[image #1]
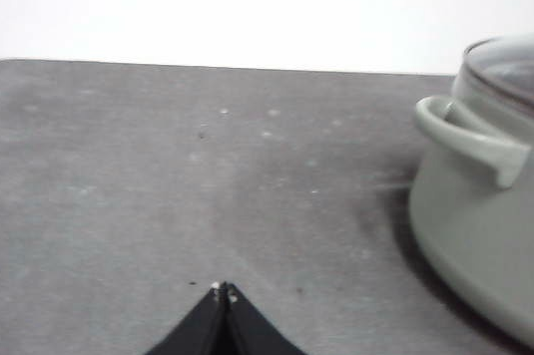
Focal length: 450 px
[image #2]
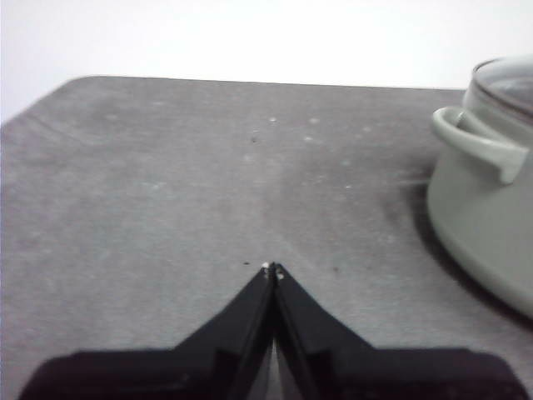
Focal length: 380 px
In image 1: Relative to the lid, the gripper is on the left.
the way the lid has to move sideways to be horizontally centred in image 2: left.
